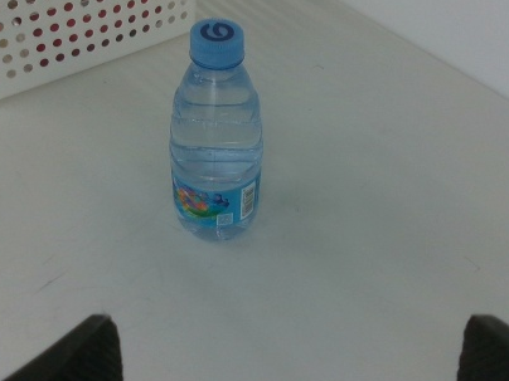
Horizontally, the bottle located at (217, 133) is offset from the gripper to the left.
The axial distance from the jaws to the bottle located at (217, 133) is 24.4 cm.
